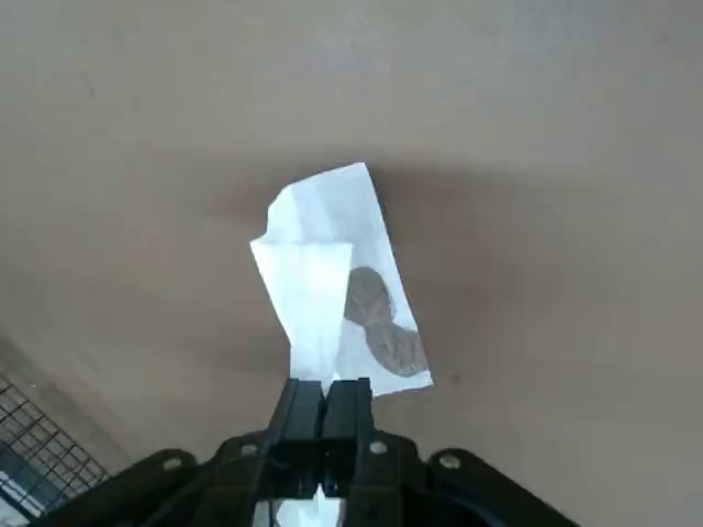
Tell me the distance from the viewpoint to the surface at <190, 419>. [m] 0.263 metres.
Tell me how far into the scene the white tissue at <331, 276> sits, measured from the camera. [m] 0.160 metres.
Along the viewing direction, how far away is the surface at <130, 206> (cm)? 21.9 centimetres.
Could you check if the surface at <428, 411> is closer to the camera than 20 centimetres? No.
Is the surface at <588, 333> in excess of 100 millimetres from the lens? Yes.
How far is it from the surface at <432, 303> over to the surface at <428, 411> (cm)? 6.8 centimetres.
